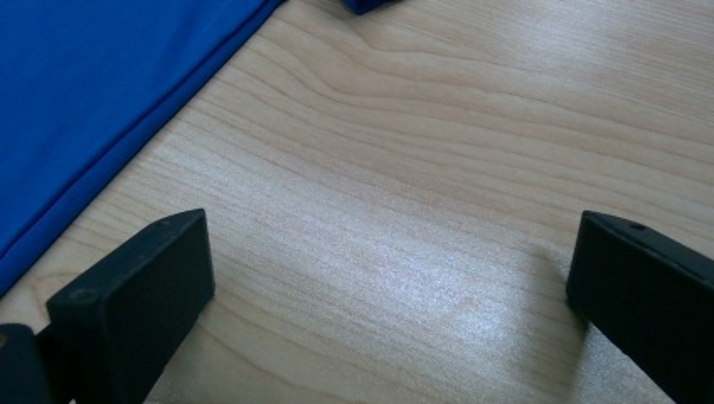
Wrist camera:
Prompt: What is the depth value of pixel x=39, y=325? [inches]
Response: It's roughly 3.6 in from the lens.

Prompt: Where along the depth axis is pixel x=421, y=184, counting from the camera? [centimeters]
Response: Approximately 11.1 cm.

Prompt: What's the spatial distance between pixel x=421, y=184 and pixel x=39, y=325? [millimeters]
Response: 107 mm

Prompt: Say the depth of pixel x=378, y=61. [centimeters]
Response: About 13.4 cm.

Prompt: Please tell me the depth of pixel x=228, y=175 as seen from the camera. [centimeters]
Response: Close to 11.3 cm.

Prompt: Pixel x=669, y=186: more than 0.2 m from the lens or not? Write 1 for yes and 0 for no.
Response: 0

